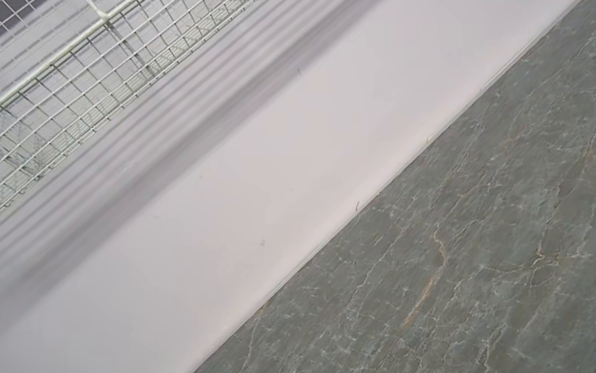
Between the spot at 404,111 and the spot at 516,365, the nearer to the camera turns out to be the spot at 516,365.
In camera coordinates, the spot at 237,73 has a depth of 0.550 m.
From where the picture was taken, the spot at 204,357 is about 0.572 m away.
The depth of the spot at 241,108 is 0.558 m.
